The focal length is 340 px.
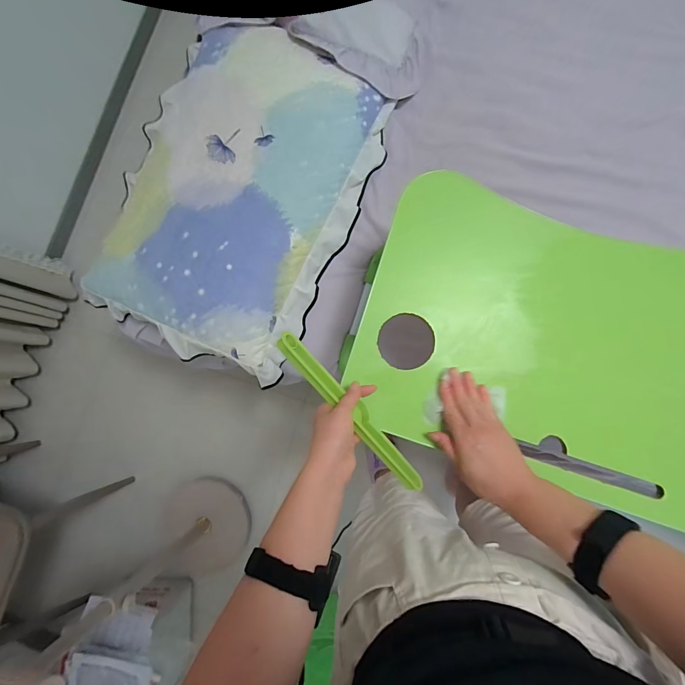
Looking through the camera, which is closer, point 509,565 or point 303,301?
point 509,565

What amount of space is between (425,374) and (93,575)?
1356mm

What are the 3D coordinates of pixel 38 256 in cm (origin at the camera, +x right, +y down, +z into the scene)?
(-109.4, -30.9, 122.5)

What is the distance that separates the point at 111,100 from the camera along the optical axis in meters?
1.45

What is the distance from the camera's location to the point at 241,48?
71.7cm

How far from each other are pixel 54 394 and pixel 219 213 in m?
1.16

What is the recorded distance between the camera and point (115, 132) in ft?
4.87

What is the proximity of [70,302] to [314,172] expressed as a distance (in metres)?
1.19

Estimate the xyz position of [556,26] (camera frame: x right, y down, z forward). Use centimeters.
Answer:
(44.9, -66.4, 71.6)

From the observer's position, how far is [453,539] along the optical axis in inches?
16.28

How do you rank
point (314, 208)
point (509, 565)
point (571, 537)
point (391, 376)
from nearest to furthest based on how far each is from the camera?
point (571, 537) → point (509, 565) → point (391, 376) → point (314, 208)

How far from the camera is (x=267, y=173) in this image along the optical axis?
68.0cm

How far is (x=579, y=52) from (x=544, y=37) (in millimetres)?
78

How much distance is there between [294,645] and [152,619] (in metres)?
0.98

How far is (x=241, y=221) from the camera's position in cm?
67.3

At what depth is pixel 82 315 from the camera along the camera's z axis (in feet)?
4.40

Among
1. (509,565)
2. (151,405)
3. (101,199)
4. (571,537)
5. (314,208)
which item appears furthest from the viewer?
(101,199)

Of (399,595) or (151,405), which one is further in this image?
(151,405)

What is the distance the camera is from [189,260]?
669mm

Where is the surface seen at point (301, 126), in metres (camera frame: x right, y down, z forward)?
(-0.083, -0.436, 0.688)

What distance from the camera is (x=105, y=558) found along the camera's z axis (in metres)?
1.16

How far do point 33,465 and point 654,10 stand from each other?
2.16 m

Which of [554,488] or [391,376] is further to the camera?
[391,376]
